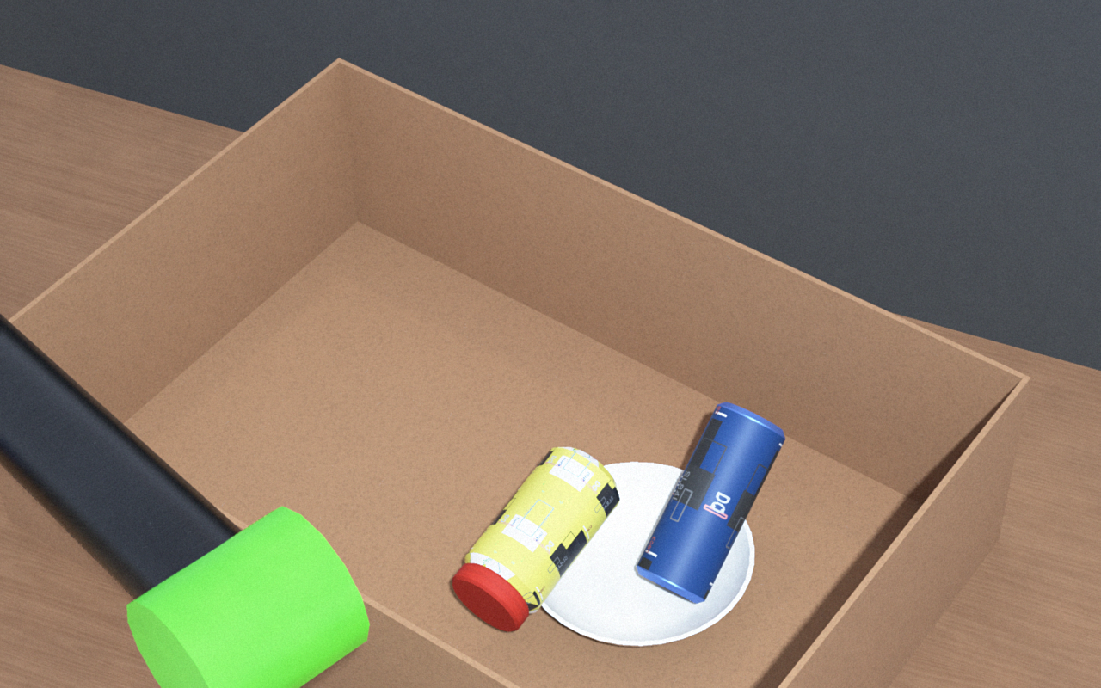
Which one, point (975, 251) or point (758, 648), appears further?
point (975, 251)

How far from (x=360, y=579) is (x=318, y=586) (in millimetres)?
593

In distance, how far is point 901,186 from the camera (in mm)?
1979

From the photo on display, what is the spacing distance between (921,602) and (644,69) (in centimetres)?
72.2

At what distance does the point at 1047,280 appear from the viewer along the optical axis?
1.98 metres

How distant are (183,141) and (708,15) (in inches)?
18.79

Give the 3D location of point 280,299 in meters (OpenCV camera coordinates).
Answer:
(-0.217, -0.036, 1.746)

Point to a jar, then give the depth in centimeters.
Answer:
[536, 537], 144.4 centimeters

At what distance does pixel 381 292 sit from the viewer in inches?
68.88

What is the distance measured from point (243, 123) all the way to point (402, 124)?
2.099 feet

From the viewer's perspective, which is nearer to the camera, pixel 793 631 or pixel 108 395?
pixel 793 631

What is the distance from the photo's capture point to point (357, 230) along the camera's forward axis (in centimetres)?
180.3

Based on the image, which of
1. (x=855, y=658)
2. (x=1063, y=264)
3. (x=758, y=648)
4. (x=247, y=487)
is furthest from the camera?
(x=1063, y=264)

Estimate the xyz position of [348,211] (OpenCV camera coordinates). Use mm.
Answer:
(-167, -110, 1792)

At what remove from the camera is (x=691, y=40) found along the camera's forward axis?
6.444 feet

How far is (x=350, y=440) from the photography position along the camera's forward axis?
5.374 ft

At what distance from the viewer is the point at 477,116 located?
2142 mm

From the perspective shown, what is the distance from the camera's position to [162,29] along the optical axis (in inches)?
88.39
